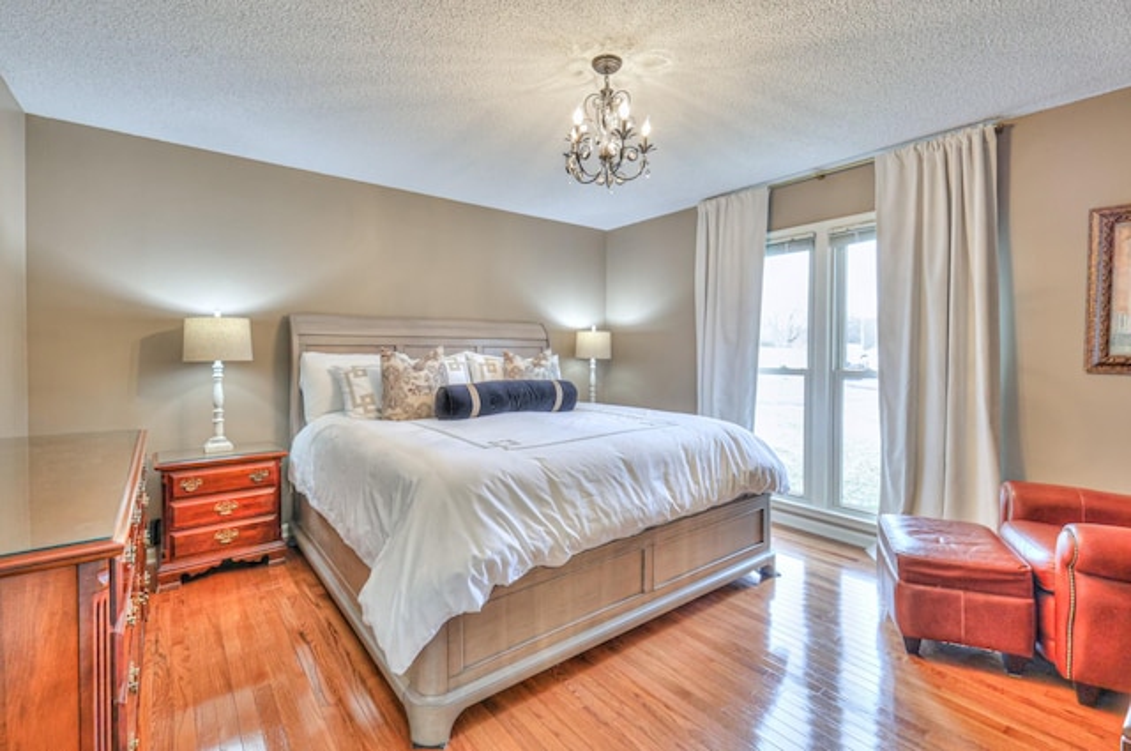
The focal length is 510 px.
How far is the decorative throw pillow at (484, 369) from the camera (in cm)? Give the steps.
Edges: (467, 367), (503, 367)
Actual size ≈ 25.7 cm
Size in pixels = 503 - 467 = 36 px
Depth = focal length * actual size / size in pixels = 510 * 25.7 / 36 = 364.1 cm
